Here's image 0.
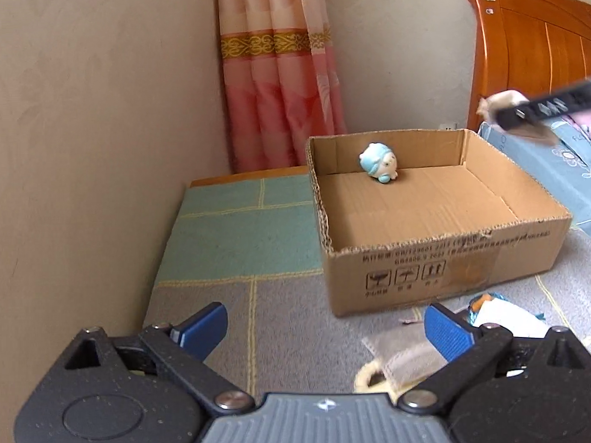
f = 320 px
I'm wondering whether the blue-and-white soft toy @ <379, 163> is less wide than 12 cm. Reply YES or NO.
YES

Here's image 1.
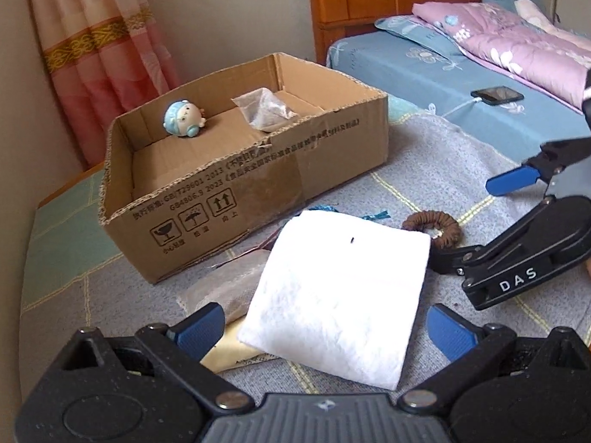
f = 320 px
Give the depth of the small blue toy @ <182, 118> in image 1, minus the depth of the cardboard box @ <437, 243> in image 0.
11.7 cm

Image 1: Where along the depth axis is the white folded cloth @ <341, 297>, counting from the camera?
approximately 18.5 cm

